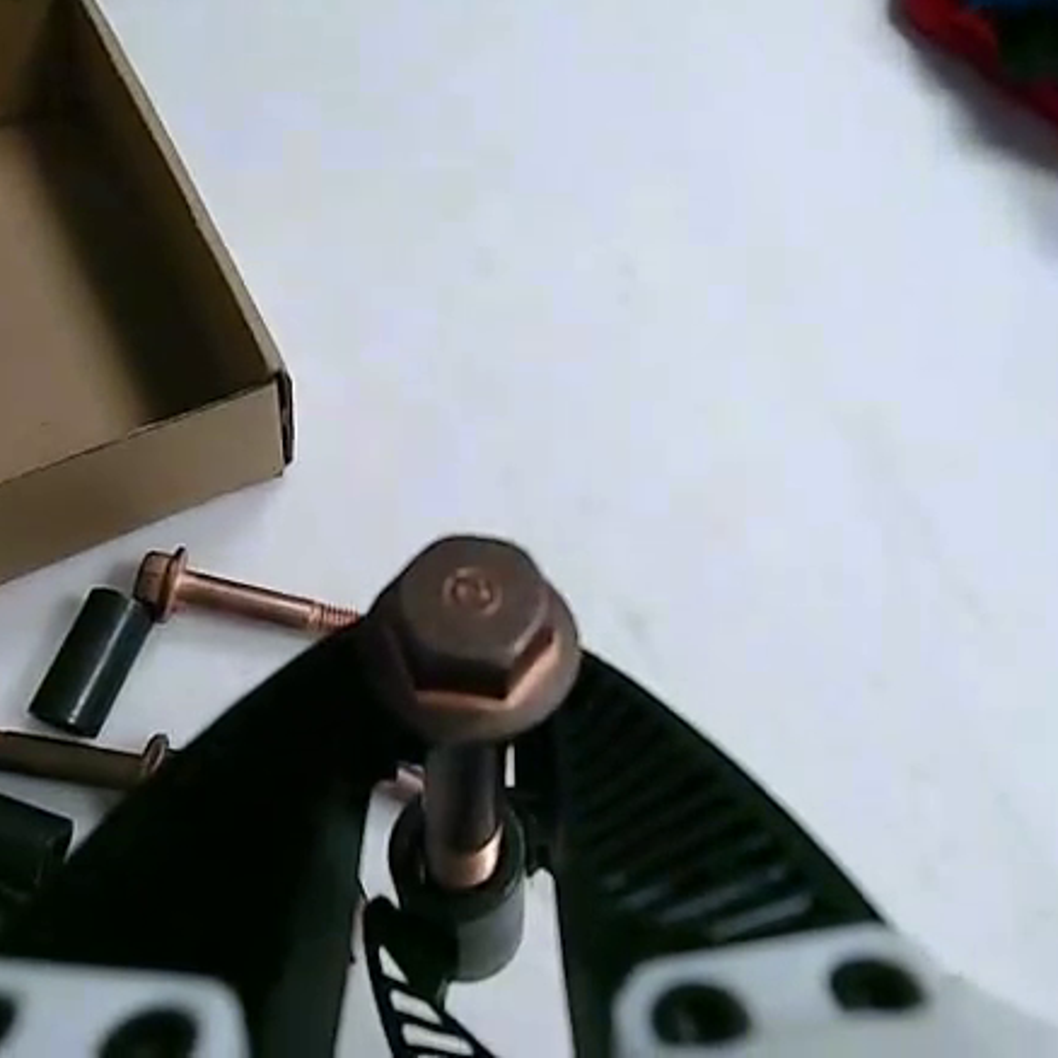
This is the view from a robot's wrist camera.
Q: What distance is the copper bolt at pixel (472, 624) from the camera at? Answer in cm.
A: It's roughly 10.7 cm from the lens.
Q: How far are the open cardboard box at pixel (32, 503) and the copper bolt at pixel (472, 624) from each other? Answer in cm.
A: The distance is about 19.4 cm.
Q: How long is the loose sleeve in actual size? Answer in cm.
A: About 3.6 cm.
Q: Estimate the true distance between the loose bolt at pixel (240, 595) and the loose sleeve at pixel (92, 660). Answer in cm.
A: That's roughly 4.0 cm.
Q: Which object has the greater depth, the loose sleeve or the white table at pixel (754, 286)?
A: The white table is the farther one.
